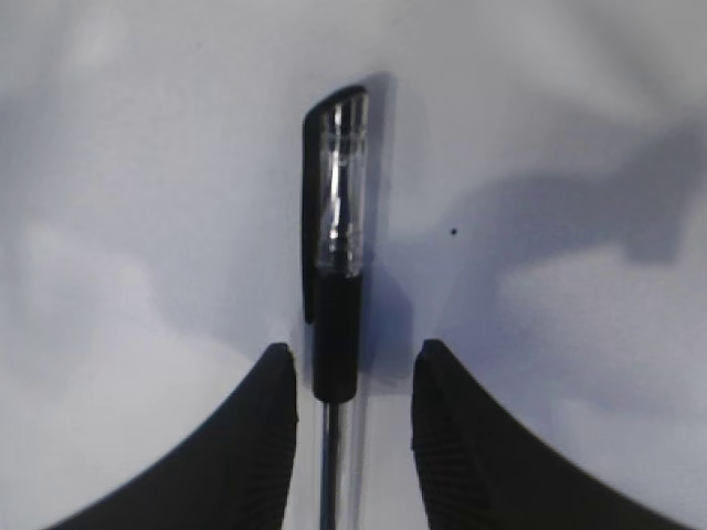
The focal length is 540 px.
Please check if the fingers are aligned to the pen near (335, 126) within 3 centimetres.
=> no
